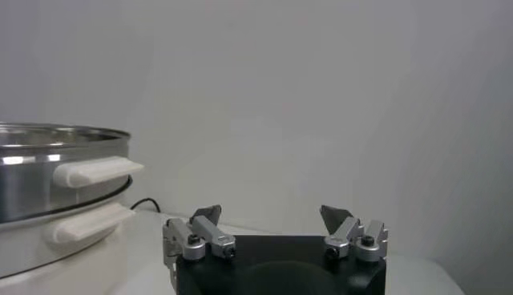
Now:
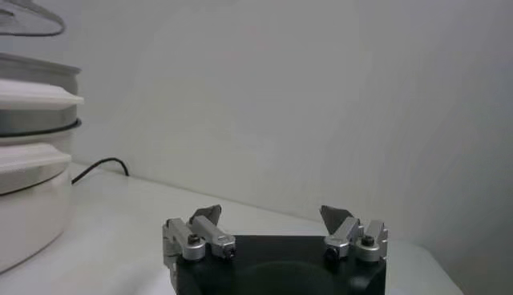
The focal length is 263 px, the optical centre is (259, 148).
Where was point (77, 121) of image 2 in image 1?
[129, 178]
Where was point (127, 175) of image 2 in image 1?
[159, 211]
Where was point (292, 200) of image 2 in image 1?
[311, 226]
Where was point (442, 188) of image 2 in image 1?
[447, 208]
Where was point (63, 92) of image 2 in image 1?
[128, 162]
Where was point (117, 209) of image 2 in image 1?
[158, 246]
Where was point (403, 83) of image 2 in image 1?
[401, 117]
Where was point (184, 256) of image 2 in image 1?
on the gripper
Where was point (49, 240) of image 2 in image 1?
[114, 281]
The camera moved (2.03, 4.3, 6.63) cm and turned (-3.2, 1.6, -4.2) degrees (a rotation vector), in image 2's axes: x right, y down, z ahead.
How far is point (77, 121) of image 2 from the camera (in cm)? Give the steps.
Same point in image 1: (129, 178)
Lens distortion: small
Corrected for the turn = (129, 178) rotated by (3.2, -1.6, 4.2) degrees = (119, 154)
Disparity in x = 119 − 77 = 42 px
Pixels from centre = 119 − 259 = -140 px
Depth = (focal length × move right − pixels from centre × move ahead) ÷ disparity = (263 × 2.03 − (-140) × 6.63) ÷ 42 = (533.89 − (-928.2)) ÷ 42 = 1462.09 ÷ 42 = 34.8 cm
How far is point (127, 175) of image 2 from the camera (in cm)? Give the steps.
Same point in image 1: (159, 211)
Lens distortion: small
Corrected for the turn = (159, 211) rotated by (3.2, -1.6, 4.2) degrees = (148, 189)
Disparity in x = 148 − 127 = 21 px
Pixels from centre = 148 − 259 = -111 px
Depth = (focal length × move right − pixels from centre × move ahead) ÷ disparity = (263 × 2.03 − (-111) × 6.63) ÷ 21 = (533.89 − (-735.93)) ÷ 21 = 1269.82 ÷ 21 = 60.5 cm
